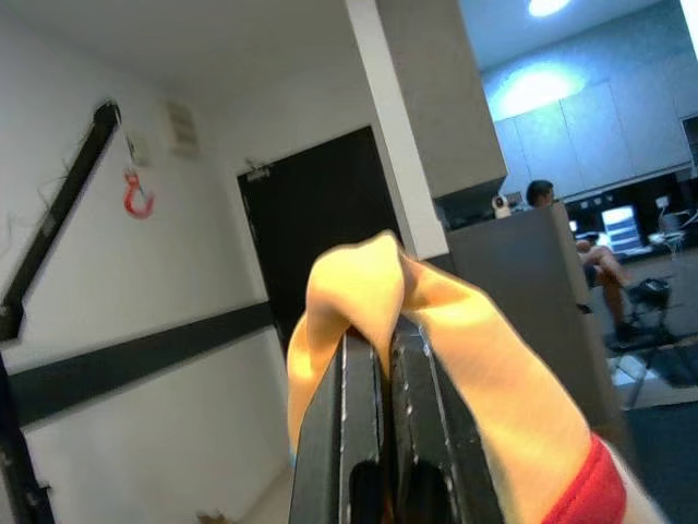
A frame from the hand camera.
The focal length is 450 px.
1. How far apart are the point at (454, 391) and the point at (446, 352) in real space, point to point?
Around 0.026 m
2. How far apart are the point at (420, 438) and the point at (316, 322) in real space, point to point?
Around 0.040 m
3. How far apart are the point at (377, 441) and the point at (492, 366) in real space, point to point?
Around 0.045 m
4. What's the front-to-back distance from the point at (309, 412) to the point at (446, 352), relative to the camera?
Around 0.027 m
